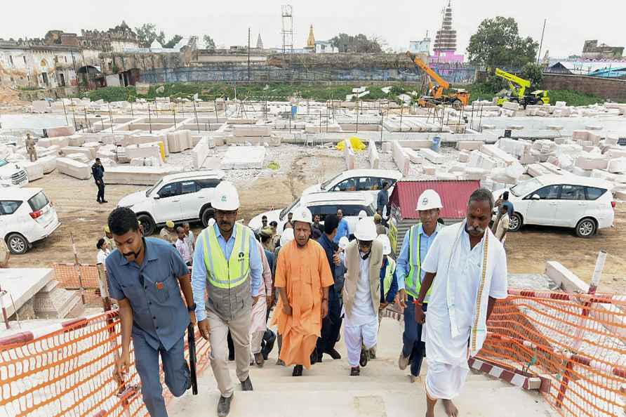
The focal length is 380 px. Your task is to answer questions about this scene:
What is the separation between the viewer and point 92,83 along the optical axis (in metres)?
56.2

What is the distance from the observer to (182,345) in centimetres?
301

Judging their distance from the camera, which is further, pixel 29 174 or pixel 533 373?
pixel 29 174

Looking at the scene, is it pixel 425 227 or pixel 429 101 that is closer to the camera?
pixel 425 227

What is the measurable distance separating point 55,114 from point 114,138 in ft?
58.6

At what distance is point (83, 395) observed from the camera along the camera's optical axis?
303cm

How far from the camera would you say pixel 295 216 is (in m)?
3.61

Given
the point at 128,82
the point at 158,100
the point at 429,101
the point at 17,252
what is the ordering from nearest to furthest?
the point at 17,252 → the point at 429,101 → the point at 158,100 → the point at 128,82

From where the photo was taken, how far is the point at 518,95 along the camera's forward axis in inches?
1436

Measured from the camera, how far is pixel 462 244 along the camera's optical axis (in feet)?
8.72

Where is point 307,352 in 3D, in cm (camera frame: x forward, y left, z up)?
(388, 5, -145)

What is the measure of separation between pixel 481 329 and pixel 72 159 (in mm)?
18118

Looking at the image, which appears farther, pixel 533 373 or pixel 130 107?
pixel 130 107

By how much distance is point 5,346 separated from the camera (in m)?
2.30

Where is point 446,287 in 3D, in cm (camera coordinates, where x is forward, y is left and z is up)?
(274, -95, -56)

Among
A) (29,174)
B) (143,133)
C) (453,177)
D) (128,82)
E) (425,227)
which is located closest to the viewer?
(425,227)

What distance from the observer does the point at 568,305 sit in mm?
3523

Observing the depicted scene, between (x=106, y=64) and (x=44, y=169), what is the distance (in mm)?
50953

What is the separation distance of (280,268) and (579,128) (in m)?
28.0

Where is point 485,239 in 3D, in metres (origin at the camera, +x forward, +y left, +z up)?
(2.60, -1.16, -0.21)

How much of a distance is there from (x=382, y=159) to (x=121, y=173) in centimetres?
1086

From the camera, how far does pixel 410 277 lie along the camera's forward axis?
3.69m

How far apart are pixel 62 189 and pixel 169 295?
1410 centimetres
